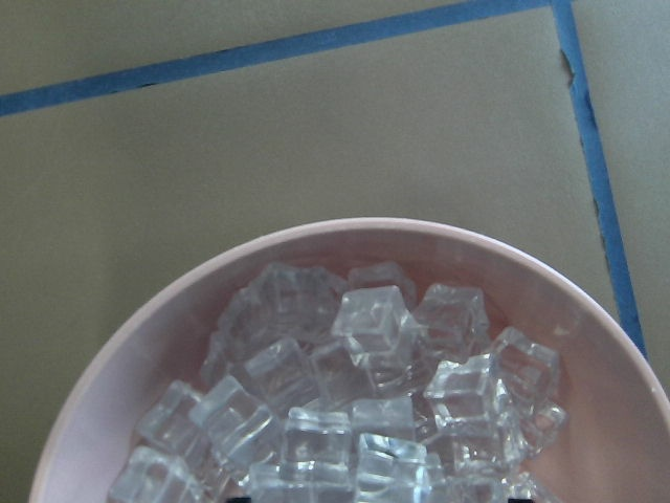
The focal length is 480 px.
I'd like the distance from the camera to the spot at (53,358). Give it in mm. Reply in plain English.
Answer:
The spot at (53,358) lies at roughly 235mm from the camera.
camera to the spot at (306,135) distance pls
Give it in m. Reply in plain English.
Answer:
Measured from the camera, the spot at (306,135) is 0.241m away.
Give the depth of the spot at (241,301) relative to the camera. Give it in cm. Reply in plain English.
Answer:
Measured from the camera, the spot at (241,301) is 18.2cm away.
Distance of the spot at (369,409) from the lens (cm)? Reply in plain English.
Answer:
The range from the camera to the spot at (369,409) is 18.1cm.
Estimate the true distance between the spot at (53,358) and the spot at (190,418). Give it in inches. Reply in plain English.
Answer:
The spot at (53,358) and the spot at (190,418) are 3.8in apart.
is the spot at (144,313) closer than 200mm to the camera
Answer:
yep
